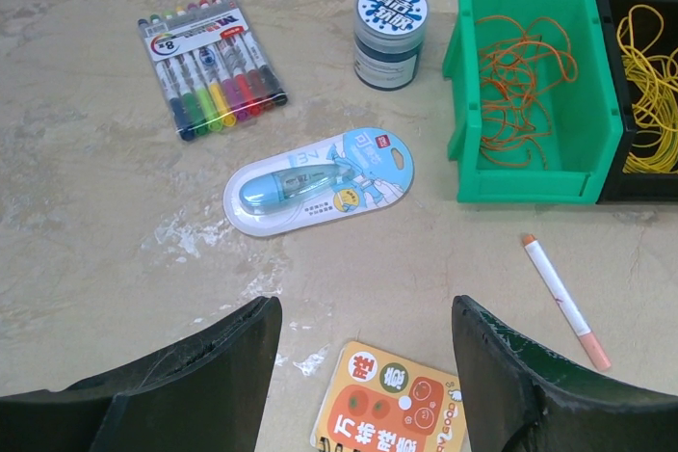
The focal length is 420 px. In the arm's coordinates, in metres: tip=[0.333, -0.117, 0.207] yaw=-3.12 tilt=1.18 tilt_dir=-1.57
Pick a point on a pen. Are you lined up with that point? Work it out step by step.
Pen: at (588, 341)
Where the gripper would land, going straight down: (359, 349)
Error right in the picture ≈ 0.187 m
Error up in the picture ≈ 0.008 m
Picture right, in the arm's axes = (cos(yaw), sin(yaw)) = (cos(-3.12), sin(-3.12)) = (-1.000, -0.022)
Picture up, in the arm's axes = (-sin(yaw), cos(yaw)) = (0.022, -1.000)
Move = error right × picture right + error up × picture up = 0.187 × (-1.000, -0.022) + 0.008 × (0.022, -1.000) = (-0.187, -0.012) m
New position = tip + move = (0.333, -0.117) + (-0.187, -0.012) = (0.146, -0.129) m
Length of the move = √((-0.187)² + (-0.012)²) = 0.187 m
Lined up (within 0.02 m)? 0.187 ≥ 0.02, so no
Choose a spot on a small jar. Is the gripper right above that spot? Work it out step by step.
Small jar: at (390, 19)
Where the gripper would land, going straight down: (359, 349)
Error right in the picture ≈ 0.018 m
Error up in the picture ≈ 0.257 m
Picture right, in the arm's axes = (cos(yaw), sin(yaw)) = (cos(-3.12), sin(-3.12)) = (-1.000, -0.022)
Picture up, in the arm's axes = (-sin(yaw), cos(yaw)) = (0.022, -1.000)
Move = error right × picture right + error up × picture up = 0.018 × (-1.000, -0.022) + 0.257 × (0.022, -1.000) = (-0.012, -0.257) m
New position = tip + move = (0.333, -0.117) + (-0.012, -0.257) = (0.321, -0.374) m
Length of the move = √((-0.012)² + (-0.257)²) = 0.257 m
Lined up (within 0.02 m)? 0.257 ≥ 0.02, so no
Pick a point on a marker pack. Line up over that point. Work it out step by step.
Marker pack: at (220, 84)
Where the gripper would land, going straight down: (359, 349)
Error right in the picture ≈ -0.135 m
Error up in the picture ≈ 0.232 m
Picture right, in the arm's axes = (cos(yaw), sin(yaw)) = (cos(-3.12), sin(-3.12)) = (-1.000, -0.022)
Picture up, in the arm's axes = (-sin(yaw), cos(yaw)) = (0.022, -1.000)
Move = error right × picture right + error up × picture up = -0.135 × (-1.000, -0.022) + 0.232 × (0.022, -1.000) = (0.140, -0.229) m
New position = tip + move = (0.333, -0.117) + (0.140, -0.229) = (0.473, -0.346) m
Length of the move = √(0.140² + (-0.229)²) = 0.268 m
Lined up before moving (within 0.02 m)? 0.268 ≥ 0.02, so no
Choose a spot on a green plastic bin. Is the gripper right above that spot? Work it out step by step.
Green plastic bin: at (580, 101)
Where the gripper would land, going straight down: (359, 349)
Error right in the picture ≈ 0.184 m
Error up in the picture ≈ 0.205 m
Picture right, in the arm's axes = (cos(yaw), sin(yaw)) = (cos(-3.12), sin(-3.12)) = (-1.000, -0.022)
Picture up, in the arm's axes = (-sin(yaw), cos(yaw)) = (0.022, -1.000)
Move = error right × picture right + error up × picture up = 0.184 × (-1.000, -0.022) + 0.205 × (0.022, -1.000) = (-0.179, -0.209) m
New position = tip + move = (0.333, -0.117) + (-0.179, -0.209) = (0.154, -0.326) m
Length of the move = √((-0.179)² + (-0.209)²) = 0.275 m
Lined up (within 0.02 m)? 0.275 ≥ 0.02, so no
